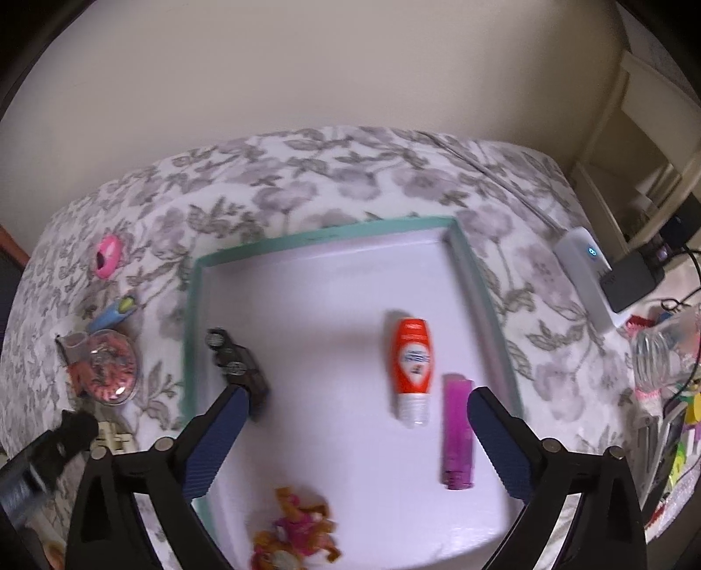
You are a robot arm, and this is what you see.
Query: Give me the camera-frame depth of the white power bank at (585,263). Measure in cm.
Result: about 19.7 cm
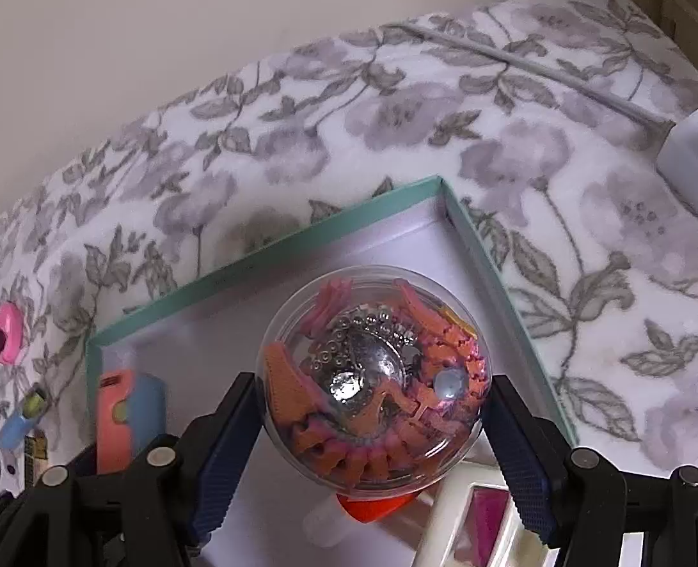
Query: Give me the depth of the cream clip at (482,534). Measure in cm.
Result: about 11.7 cm
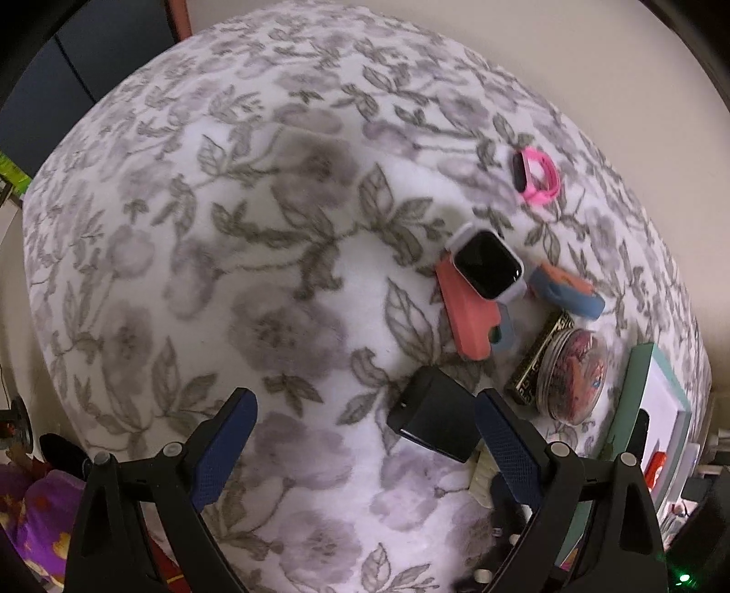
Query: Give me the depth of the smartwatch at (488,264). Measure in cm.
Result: about 15.0 cm
